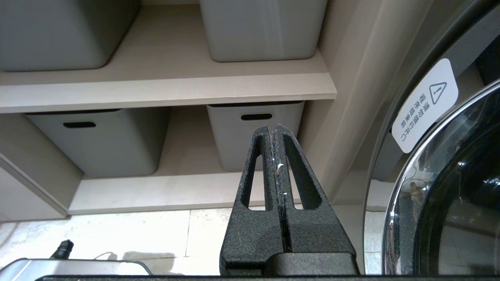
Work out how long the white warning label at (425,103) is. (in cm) approximately 8.4 cm
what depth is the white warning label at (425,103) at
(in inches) approximately 8.6 in
